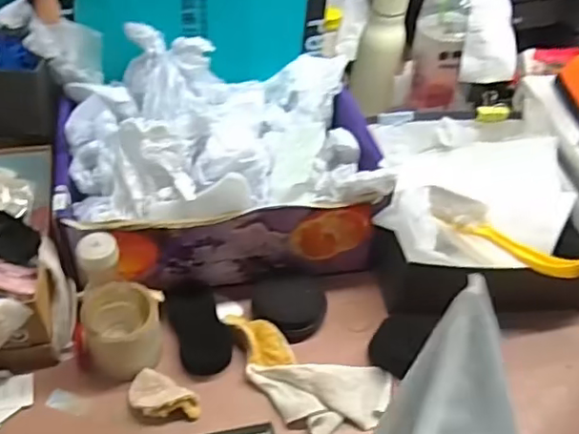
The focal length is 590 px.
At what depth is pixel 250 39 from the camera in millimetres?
842

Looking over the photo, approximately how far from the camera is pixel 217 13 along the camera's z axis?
32.27 inches

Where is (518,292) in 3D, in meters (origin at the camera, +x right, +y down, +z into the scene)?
(0.290, 0.107, 0.828)

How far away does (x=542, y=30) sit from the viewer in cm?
123.7

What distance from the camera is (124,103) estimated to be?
0.811 metres

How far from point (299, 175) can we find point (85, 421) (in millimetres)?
384

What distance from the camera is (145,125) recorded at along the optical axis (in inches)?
26.77

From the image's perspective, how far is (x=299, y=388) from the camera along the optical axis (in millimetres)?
659

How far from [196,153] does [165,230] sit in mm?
100

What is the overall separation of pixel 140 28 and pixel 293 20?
20.7cm

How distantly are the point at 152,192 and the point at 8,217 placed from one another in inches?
8.67

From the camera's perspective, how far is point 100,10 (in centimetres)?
79.0

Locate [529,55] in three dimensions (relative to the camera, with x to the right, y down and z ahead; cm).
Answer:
(36.9, -24.5, 107.7)

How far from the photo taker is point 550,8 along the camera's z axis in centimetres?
120.2

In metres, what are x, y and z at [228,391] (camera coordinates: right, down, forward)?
(-0.074, 0.206, 0.665)

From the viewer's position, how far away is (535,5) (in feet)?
4.003

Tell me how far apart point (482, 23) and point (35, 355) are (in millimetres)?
747
